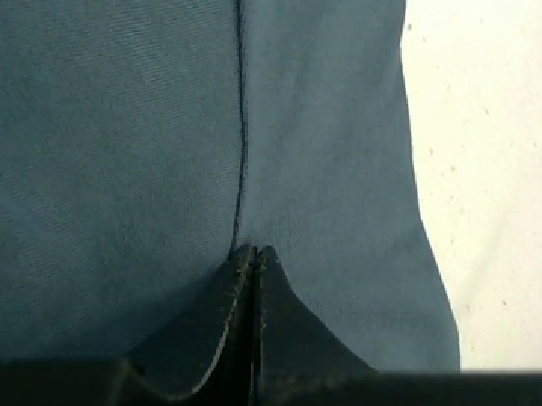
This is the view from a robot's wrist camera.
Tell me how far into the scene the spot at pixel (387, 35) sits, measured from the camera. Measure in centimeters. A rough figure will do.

19 centimeters

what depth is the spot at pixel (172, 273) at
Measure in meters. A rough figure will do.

0.13 meters

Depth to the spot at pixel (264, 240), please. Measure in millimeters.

154 millimeters

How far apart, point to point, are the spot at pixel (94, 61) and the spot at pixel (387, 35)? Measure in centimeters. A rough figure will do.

11 centimeters

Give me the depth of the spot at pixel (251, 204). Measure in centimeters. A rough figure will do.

15 centimeters

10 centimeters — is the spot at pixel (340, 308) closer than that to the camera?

no

